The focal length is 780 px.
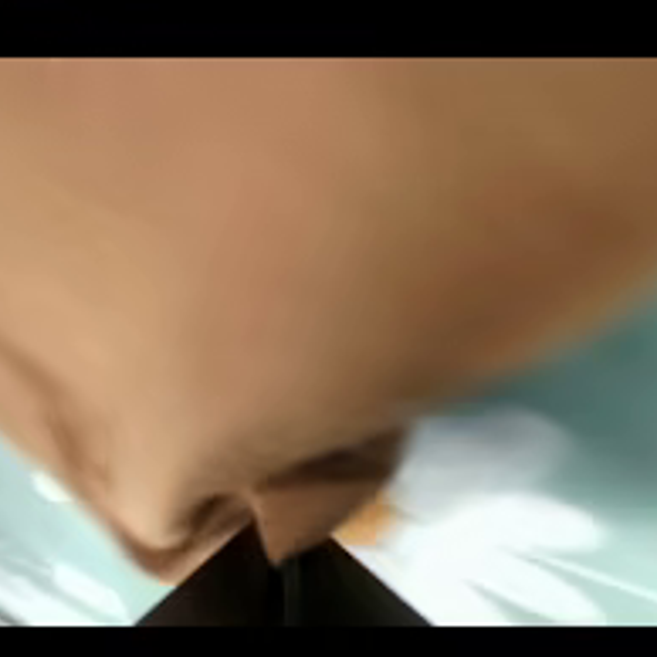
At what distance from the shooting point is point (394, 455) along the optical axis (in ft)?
0.534

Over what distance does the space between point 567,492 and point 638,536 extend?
0.044ft

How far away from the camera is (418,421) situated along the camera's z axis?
153mm

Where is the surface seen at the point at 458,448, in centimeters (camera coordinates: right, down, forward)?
(2.5, 2.3, 15.1)

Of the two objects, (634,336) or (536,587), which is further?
(536,587)

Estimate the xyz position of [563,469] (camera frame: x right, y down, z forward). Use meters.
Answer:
(0.041, 0.025, 0.139)

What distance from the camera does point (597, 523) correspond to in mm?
142

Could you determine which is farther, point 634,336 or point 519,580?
point 519,580

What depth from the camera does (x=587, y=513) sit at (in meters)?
0.142

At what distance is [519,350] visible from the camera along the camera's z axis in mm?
131

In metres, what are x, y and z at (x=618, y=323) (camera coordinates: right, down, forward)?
(0.043, -0.001, 0.119)

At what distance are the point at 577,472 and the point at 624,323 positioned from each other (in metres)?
0.033

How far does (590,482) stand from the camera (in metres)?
0.137

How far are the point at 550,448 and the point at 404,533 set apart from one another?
0.166 ft

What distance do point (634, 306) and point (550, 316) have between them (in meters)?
0.013

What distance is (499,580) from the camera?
0.547 ft

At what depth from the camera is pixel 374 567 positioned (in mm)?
192

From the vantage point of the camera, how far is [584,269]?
11.8 centimetres

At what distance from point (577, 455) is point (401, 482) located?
0.139 ft

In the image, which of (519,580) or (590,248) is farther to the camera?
(519,580)

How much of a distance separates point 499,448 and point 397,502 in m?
0.035
